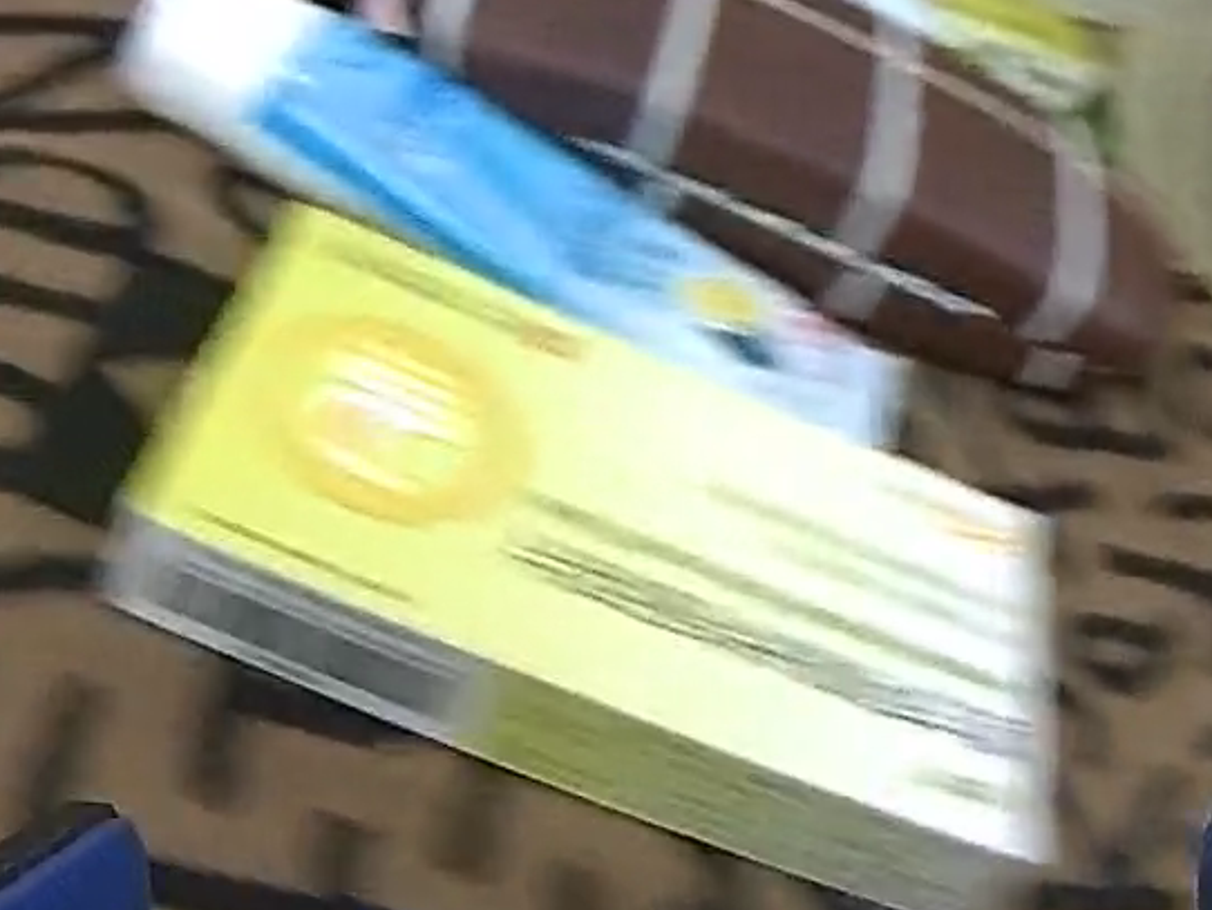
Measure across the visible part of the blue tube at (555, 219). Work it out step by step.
Physical span ≈ 14.2 cm
Opposite edges: (134, 9), (890, 387)
Apparent span = √((890 − 134)² + (387 − 9)²) = 845 px
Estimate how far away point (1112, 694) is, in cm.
26.1
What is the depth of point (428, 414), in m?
0.216
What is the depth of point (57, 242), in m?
0.237
